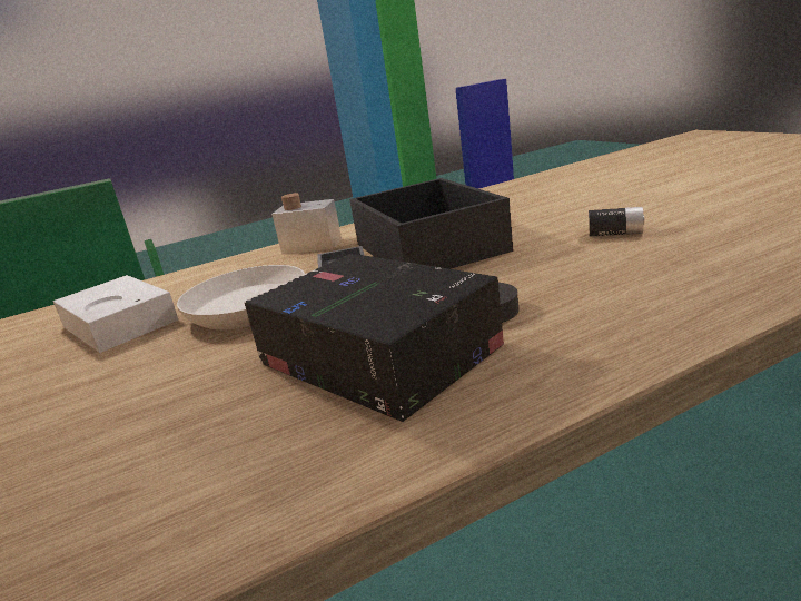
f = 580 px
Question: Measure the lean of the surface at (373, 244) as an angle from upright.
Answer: 0 degrees

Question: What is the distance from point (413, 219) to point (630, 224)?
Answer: 24.5 centimeters

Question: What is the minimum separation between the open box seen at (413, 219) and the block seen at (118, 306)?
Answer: 20.6 centimeters

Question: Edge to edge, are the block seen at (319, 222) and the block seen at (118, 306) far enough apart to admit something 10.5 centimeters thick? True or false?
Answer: true

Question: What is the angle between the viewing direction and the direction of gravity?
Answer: 67 degrees

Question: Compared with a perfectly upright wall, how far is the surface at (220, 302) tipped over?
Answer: 89 degrees

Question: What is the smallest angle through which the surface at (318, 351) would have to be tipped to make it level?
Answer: 90 degrees

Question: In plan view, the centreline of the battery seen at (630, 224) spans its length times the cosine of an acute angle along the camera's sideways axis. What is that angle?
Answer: 16 degrees

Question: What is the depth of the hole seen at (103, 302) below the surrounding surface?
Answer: 0.4 centimeters

